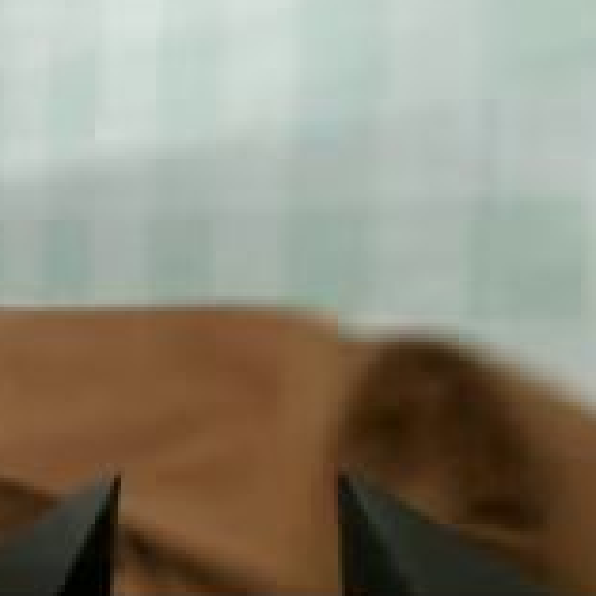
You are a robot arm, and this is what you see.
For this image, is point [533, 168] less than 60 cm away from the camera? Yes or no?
Yes.
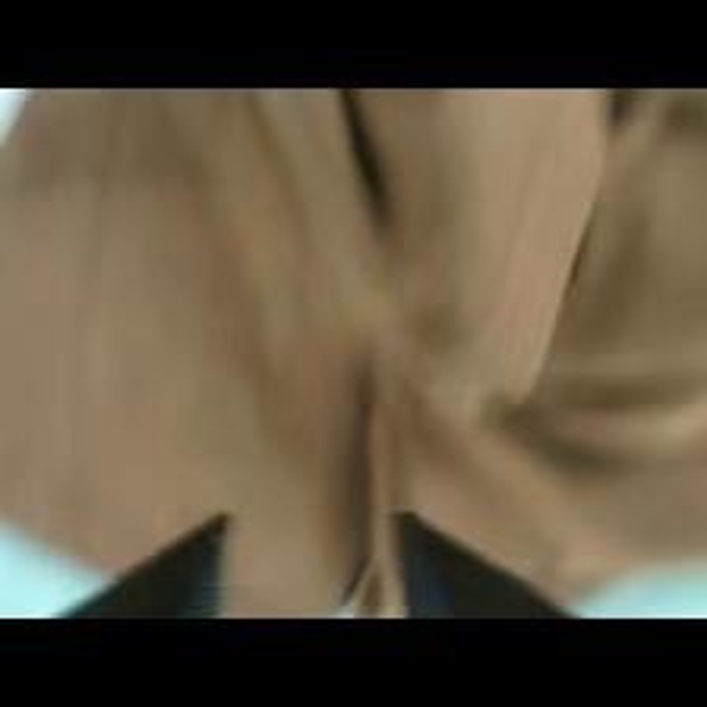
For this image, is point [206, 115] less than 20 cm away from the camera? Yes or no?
No.
